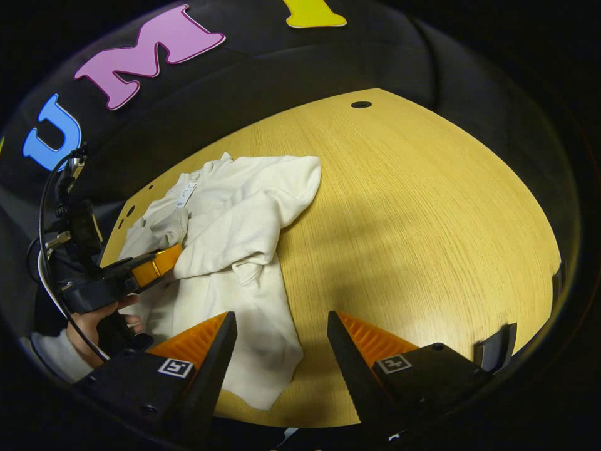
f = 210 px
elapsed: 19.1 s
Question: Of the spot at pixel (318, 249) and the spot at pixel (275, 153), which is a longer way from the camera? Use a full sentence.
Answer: Of the spot at pixel (318, 249) and the spot at pixel (275, 153), the one farther from the camera is the spot at pixel (275, 153).

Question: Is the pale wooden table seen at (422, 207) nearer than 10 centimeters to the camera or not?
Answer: no

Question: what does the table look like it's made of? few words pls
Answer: Wood or wood-effect laminate

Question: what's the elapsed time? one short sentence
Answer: The elapsed time is 19.1 s.

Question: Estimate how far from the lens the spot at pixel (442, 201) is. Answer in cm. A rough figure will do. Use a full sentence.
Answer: In this image, the depth of the spot at pixel (442, 201) is roughly 22 centimeters.

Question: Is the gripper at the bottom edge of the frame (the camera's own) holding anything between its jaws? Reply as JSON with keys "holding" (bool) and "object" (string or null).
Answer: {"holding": false, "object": null}

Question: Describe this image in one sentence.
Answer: A wide-angle gripper camera view shows a cream garment on a light wooden table, with black and orange gripper jaws at the bottom, a second hand-held gripper at the left, and colorful letters on a dark surface behind.

